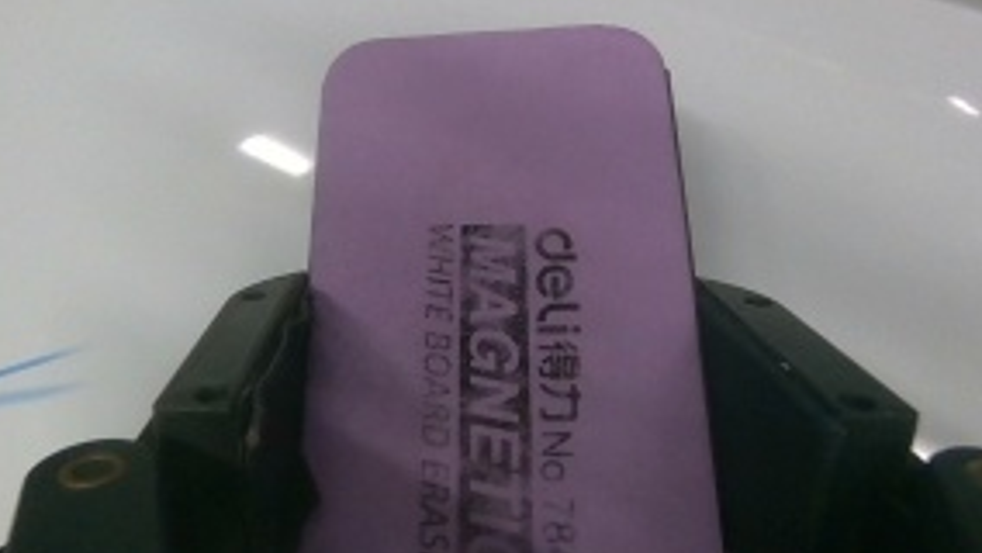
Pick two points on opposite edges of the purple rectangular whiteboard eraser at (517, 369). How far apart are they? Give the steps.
Real size ≈ 4.3 cm
Edge pixels: (309, 369), (696, 369)
Size in pixels = 696 - 309 = 387 px
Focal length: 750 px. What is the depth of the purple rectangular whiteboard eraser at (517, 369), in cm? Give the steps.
Distance = focal length · real size / size in pixels = 750 · 4.3 / 387 = 8.3 cm
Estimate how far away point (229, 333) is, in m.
0.080
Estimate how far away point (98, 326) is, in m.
0.132
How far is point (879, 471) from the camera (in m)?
0.065
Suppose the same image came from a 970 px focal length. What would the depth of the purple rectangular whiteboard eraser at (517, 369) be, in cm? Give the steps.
Distance = focal length · real size / size in pixels = 970 · 4.3 / 387 = 10.8 cm
